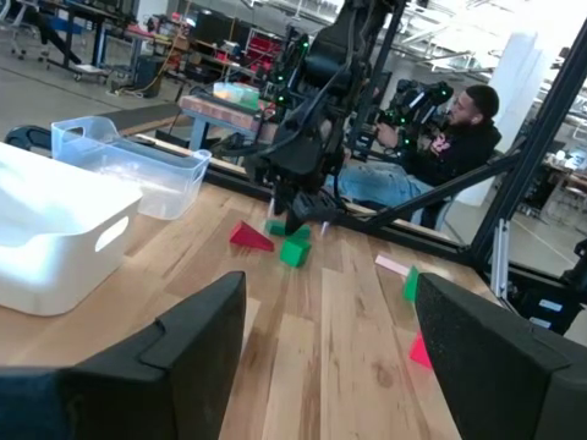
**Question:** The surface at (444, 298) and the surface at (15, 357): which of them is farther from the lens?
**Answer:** The surface at (15, 357)

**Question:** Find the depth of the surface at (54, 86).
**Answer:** 415.6 centimetres

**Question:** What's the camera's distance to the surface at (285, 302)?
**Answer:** 45.8 centimetres

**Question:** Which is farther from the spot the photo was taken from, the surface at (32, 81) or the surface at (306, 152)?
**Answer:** The surface at (32, 81)

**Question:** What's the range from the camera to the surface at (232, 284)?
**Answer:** 9.5 centimetres

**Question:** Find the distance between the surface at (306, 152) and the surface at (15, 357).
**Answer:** 33.9 centimetres

